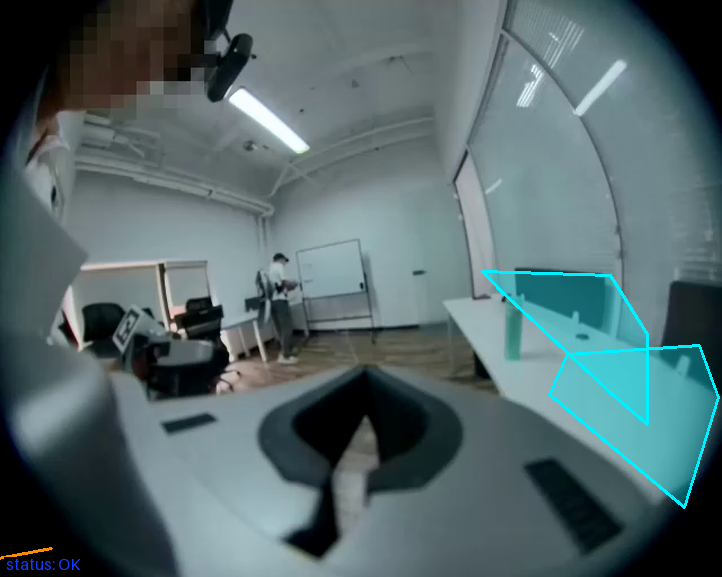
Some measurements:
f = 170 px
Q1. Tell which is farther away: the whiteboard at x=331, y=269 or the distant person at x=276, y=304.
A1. The whiteboard.

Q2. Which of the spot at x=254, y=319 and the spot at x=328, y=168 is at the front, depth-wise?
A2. The spot at x=254, y=319.

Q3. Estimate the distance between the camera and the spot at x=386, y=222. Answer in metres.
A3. Approx. 2.95 m.

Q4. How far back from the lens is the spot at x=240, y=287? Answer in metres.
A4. Approx. 2.91 m.

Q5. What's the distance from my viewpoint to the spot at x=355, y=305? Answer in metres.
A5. Approx. 3.25 m.

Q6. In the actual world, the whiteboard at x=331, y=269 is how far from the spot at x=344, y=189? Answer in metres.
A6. Approx. 1.72 m.

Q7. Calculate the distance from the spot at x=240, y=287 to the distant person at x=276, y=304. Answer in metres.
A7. Approx. 1.36 m.

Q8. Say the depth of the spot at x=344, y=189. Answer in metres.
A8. Approx. 3.13 m.

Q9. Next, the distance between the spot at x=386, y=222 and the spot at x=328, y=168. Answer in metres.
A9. Approx. 1.82 m.

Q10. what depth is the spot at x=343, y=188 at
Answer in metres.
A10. Approx. 3.14 m.

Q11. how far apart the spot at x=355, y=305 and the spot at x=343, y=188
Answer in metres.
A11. Approx. 2.37 m.

